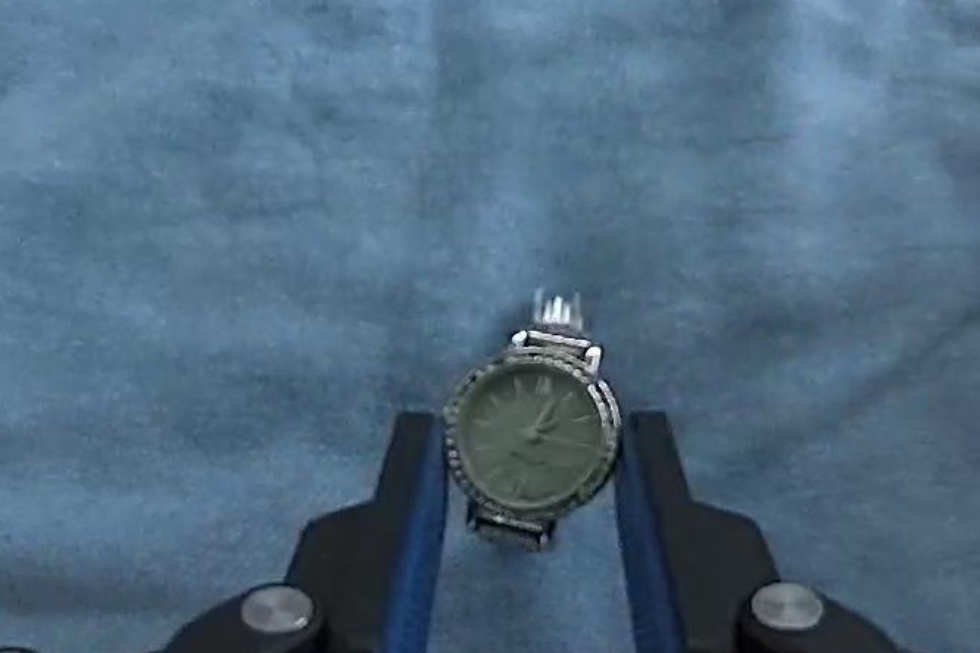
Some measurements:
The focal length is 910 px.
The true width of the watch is 2.5 centimeters.
